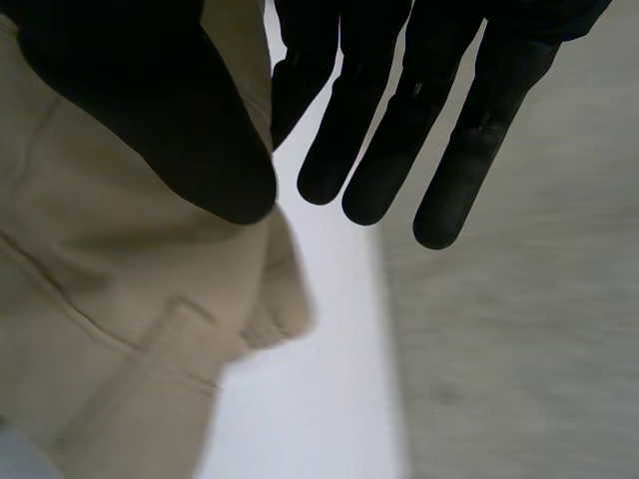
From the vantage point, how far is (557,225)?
48.9 cm

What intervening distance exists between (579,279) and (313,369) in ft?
1.09

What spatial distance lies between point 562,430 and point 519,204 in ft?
0.90

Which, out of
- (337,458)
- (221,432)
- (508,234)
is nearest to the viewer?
(221,432)

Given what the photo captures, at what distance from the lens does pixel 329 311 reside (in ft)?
1.51

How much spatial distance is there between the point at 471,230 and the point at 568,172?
0.14m

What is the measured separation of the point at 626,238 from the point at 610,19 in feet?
0.94

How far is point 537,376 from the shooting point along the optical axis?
460 millimetres

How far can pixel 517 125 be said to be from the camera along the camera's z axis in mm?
544

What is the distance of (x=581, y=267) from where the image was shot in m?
0.46

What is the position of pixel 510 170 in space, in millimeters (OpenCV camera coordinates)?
(266, -90, 534)

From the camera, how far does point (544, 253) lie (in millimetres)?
490

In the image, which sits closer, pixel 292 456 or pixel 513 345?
pixel 292 456

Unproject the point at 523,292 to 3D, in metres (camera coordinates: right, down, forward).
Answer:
(0.261, 0.071, 0.492)

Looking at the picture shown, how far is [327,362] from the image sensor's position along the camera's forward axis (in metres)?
0.43

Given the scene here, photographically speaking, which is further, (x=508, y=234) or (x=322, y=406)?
(x=508, y=234)

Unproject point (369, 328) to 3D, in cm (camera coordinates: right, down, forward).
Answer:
(7.2, 12.5, 52.9)

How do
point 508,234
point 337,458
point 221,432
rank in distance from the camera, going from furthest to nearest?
1. point 508,234
2. point 337,458
3. point 221,432

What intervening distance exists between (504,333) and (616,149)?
26.0 cm

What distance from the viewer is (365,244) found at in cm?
57.9

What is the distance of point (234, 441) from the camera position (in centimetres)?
28.6

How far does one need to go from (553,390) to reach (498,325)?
0.298ft

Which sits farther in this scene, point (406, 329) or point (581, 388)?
point (406, 329)
